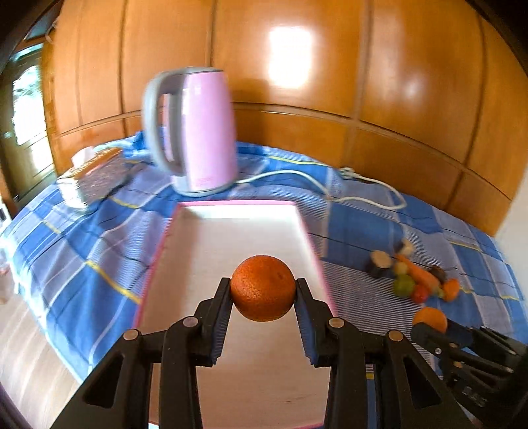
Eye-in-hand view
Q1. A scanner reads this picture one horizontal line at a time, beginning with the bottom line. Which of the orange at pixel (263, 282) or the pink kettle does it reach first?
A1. the orange

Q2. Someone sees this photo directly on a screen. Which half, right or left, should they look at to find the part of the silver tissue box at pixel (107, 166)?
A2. left

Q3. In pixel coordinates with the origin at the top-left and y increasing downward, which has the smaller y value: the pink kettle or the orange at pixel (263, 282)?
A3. the pink kettle

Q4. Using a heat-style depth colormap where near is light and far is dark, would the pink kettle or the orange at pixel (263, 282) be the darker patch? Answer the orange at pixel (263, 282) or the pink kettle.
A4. the pink kettle

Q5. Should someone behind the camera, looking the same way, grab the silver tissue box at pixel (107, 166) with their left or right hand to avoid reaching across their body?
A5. left

